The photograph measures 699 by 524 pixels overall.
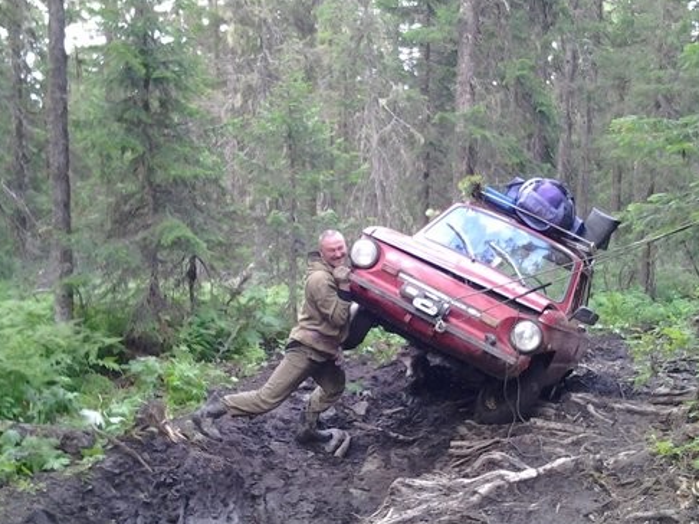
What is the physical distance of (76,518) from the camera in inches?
208

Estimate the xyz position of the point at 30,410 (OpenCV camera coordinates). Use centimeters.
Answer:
(-298, 139, 718)

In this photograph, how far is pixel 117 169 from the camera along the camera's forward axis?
11.8 meters

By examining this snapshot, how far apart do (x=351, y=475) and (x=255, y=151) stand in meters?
8.56

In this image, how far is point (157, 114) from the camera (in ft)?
38.4

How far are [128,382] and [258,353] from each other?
2104 millimetres

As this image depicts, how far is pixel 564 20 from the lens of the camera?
20253mm

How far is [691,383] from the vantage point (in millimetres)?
8316

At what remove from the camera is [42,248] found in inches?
675

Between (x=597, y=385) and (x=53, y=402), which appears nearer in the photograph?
(x=53, y=402)

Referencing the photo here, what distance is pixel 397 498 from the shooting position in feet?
19.2

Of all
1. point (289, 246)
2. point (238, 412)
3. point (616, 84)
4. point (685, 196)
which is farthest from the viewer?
point (616, 84)

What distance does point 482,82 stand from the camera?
18493 mm

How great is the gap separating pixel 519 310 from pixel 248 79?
17.3 metres

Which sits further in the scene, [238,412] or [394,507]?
[238,412]

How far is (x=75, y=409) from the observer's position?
25.3 ft

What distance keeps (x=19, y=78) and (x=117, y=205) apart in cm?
884

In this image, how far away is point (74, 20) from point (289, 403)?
27.4 feet

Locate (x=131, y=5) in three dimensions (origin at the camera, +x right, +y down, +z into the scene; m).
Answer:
(-3.14, -3.69, 11.23)

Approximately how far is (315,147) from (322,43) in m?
11.9

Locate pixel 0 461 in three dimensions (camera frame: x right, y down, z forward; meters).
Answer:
(-2.52, 1.44, 5.52)

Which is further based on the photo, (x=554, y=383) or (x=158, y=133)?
(x=158, y=133)

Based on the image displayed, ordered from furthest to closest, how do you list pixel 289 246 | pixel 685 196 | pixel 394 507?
1. pixel 289 246
2. pixel 685 196
3. pixel 394 507
